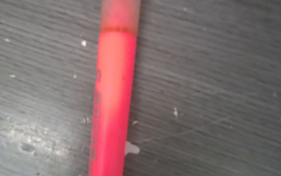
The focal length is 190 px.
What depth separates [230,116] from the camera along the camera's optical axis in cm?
9.3

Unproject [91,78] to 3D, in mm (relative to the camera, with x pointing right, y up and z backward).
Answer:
(-23, 4, -86)

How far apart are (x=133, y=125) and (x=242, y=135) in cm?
4.8

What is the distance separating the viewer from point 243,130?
94mm

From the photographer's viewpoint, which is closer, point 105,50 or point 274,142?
point 105,50

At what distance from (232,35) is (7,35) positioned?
98 mm

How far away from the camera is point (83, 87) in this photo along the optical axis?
0.09m

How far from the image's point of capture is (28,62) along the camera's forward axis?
0.272 feet

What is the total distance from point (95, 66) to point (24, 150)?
0.175 feet

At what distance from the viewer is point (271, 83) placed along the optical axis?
9.3cm

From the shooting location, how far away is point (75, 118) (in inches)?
3.44

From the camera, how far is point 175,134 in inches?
3.62

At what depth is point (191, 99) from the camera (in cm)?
9.1

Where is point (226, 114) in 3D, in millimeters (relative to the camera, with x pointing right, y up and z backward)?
(36, -11, -93)

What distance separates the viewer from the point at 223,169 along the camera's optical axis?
9.6 cm

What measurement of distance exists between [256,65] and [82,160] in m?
0.09

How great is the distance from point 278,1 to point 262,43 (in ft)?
0.05

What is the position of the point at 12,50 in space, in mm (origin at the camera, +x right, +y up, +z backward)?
(-59, 16, -82)
